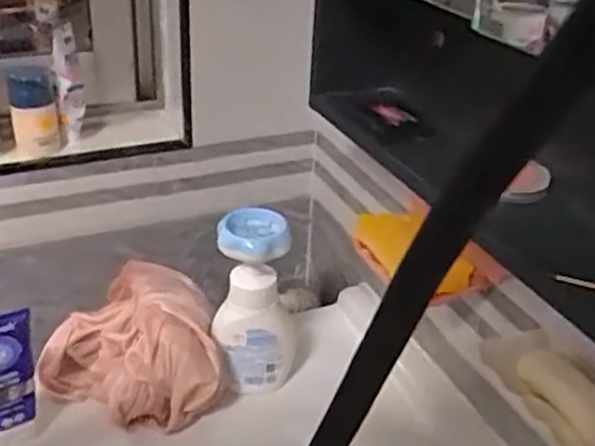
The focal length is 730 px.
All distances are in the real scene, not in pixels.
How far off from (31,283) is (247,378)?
326 millimetres

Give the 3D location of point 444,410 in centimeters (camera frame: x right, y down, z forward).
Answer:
(14.5, 18.5, 72.7)

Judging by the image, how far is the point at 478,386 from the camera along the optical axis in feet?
2.333

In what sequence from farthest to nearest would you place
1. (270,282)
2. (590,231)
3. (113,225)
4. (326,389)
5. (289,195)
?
1. (289,195)
2. (113,225)
3. (326,389)
4. (270,282)
5. (590,231)

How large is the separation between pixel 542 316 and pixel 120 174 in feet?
1.628

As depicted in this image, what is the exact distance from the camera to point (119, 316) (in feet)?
2.380

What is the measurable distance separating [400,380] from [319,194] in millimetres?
318

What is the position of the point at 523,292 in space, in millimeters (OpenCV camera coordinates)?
(198, 61, 644)

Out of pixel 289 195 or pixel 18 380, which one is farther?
pixel 289 195

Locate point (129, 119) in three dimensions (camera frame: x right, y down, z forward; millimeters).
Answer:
(-214, -131, 913)

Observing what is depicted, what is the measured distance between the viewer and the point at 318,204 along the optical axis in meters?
1.018

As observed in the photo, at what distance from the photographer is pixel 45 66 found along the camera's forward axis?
82.4 centimetres

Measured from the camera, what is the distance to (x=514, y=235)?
0.532 metres

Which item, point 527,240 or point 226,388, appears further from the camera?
point 226,388

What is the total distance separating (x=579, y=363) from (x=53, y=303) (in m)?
0.615

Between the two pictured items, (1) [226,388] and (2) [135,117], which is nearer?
(1) [226,388]

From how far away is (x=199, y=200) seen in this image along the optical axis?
0.925 m

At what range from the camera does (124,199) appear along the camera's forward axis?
88.9cm

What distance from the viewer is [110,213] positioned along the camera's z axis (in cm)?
88.9

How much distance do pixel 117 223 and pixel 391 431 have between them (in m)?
0.416

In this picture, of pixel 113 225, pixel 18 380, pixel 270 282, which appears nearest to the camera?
pixel 18 380

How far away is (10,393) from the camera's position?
2.084 ft

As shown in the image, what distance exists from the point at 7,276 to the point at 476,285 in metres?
0.541
